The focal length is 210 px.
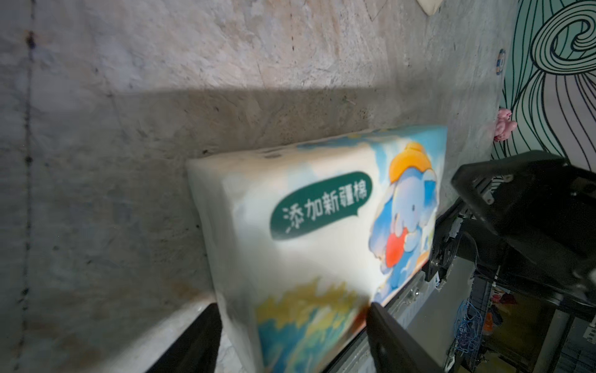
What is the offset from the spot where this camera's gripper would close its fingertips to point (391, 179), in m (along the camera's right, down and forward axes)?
(0.047, -0.055, 0.005)

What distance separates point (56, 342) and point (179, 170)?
73 mm

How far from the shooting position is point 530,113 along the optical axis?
1.531 ft

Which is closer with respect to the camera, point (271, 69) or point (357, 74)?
point (271, 69)

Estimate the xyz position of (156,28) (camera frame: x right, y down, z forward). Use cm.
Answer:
(-5.2, -5.7, 7.9)

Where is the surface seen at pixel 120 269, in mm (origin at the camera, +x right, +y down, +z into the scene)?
(-71, 30, 85)

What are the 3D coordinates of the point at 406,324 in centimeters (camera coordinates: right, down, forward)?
(16.3, 18.2, 30.2)

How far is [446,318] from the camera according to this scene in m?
0.49

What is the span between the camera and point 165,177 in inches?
3.51

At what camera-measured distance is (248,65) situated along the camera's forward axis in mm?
102

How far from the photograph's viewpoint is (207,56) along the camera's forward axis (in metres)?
0.09

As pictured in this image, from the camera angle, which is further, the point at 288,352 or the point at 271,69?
the point at 271,69

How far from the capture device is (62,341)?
0.255ft

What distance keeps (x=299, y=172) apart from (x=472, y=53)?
0.37m

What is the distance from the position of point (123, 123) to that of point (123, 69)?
0.02 metres

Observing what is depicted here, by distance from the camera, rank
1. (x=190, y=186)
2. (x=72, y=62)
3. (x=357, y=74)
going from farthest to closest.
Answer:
(x=357, y=74) → (x=190, y=186) → (x=72, y=62)

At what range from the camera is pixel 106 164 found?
7.7cm

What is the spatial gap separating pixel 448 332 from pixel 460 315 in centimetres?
10.6

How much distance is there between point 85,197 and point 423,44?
0.893 feet

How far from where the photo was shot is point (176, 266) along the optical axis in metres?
0.10

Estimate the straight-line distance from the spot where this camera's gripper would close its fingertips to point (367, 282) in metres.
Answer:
0.04

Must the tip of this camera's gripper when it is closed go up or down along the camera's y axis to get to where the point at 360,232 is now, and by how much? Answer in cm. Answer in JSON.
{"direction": "up", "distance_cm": 3.3}

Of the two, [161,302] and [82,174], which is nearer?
[82,174]

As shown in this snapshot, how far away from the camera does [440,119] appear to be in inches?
10.24

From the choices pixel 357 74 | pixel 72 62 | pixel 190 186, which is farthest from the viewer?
pixel 357 74

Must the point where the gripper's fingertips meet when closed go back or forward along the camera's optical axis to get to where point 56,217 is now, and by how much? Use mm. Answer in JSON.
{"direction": "back", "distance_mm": 24}

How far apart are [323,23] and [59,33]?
0.392ft
